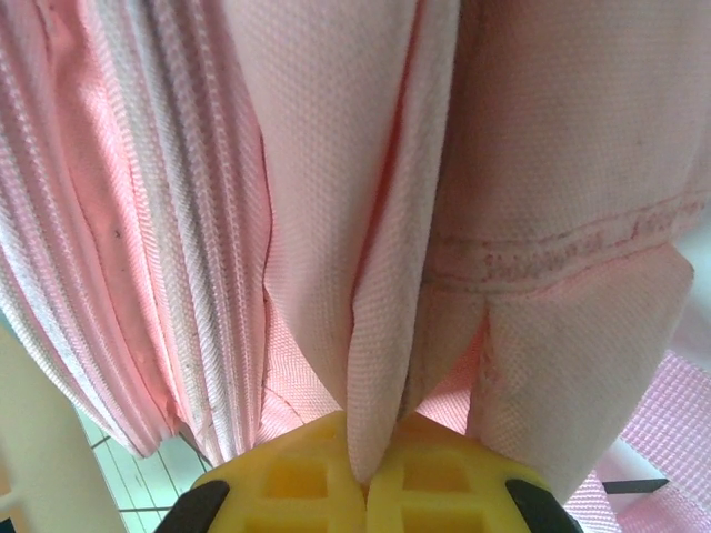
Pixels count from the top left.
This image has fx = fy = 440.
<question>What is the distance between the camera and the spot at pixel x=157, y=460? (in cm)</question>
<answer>44.0 centimeters.</answer>
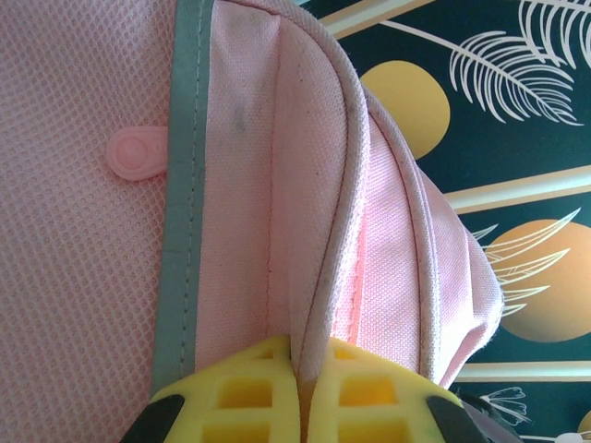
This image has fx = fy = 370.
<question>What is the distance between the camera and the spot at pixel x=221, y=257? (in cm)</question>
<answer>8.8 centimeters.</answer>
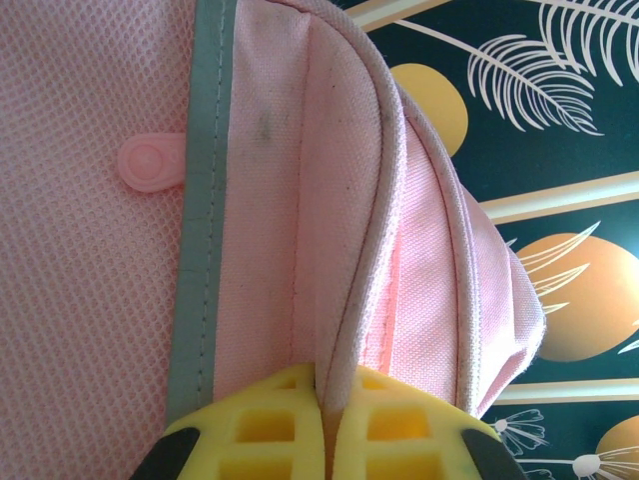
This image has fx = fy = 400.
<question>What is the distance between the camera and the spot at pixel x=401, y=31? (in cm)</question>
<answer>61.1 centimeters.</answer>
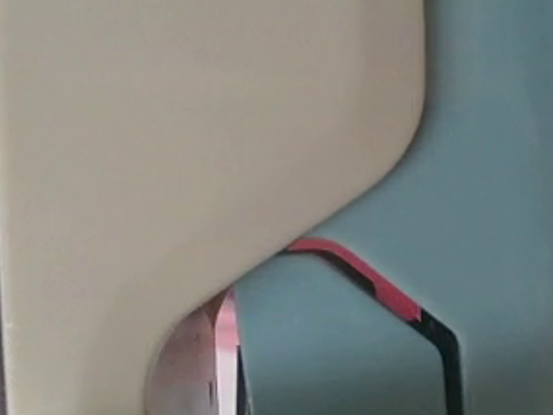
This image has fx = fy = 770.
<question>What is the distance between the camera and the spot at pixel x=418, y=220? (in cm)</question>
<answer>6.0 centimeters.</answer>
